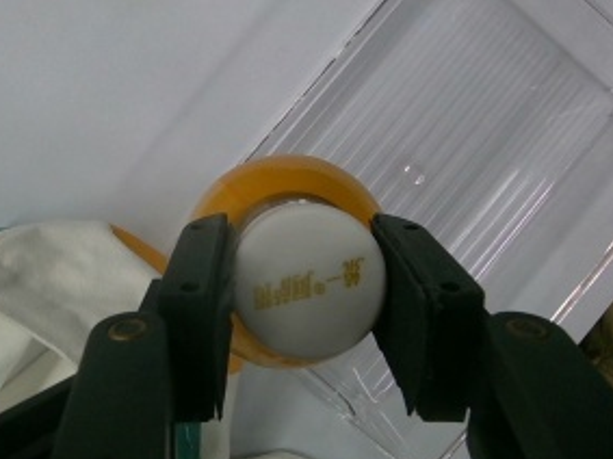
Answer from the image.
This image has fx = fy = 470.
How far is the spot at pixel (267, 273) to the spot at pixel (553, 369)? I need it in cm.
4.8 centimeters

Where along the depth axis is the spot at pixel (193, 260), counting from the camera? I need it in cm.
8.3 centimeters

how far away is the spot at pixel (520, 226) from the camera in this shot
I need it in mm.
307 millimeters

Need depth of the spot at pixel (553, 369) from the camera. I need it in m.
0.064 meters

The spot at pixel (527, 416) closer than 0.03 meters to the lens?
No

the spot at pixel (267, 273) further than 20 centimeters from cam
No

